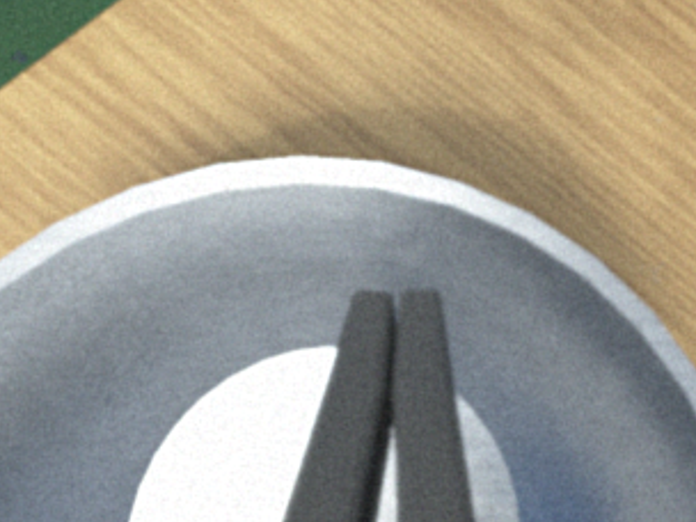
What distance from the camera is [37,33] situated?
0.421 feet

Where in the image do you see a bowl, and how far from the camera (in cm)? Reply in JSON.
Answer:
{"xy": [168, 443], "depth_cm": 13.0}

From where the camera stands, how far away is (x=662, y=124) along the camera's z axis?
12.7cm

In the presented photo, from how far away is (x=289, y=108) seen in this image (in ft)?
0.437

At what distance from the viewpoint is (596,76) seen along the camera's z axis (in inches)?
5.05

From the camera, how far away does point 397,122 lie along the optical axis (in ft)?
0.431

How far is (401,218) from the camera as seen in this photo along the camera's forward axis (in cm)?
10.3

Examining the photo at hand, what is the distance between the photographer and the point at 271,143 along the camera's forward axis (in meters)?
0.133
